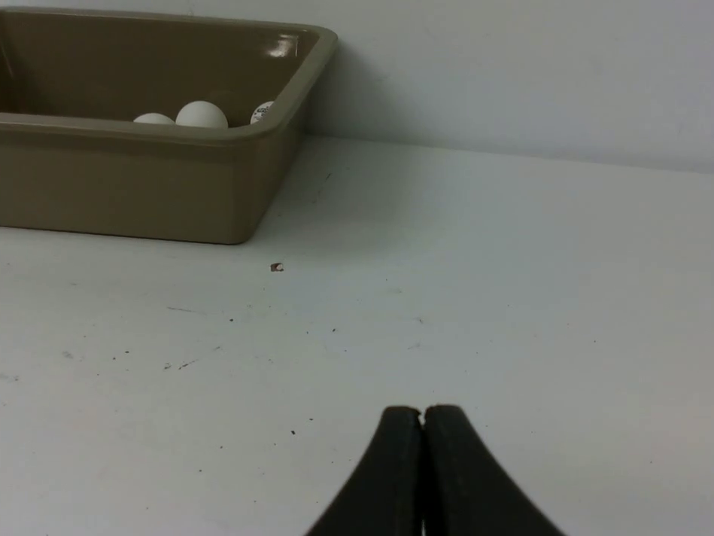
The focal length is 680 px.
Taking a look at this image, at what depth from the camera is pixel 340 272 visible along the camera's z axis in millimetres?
433

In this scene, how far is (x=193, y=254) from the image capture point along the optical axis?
1.478ft

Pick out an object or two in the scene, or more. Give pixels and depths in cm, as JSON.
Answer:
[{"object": "bin", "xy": [92, 185], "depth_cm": 43.0}, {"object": "crumb", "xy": [274, 268], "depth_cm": 43.7}]

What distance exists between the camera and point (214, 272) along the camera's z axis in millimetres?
434

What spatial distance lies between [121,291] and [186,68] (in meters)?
0.236

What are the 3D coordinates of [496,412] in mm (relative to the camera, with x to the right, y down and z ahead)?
(69, 71, 330)

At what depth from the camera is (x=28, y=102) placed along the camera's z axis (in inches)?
24.18

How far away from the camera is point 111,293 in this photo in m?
0.416

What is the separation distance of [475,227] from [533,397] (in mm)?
167

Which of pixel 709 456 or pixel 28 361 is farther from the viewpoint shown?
pixel 28 361

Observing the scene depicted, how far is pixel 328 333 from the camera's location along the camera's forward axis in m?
0.383

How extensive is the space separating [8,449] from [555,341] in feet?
0.906

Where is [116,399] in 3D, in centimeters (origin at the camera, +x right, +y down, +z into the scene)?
(-11.7, 6.5, 34.3)

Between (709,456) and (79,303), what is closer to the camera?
(709,456)

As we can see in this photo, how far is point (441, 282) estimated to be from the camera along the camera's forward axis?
422mm

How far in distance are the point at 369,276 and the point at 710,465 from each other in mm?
217

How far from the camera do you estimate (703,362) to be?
14.08 inches

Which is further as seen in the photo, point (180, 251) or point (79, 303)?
point (180, 251)
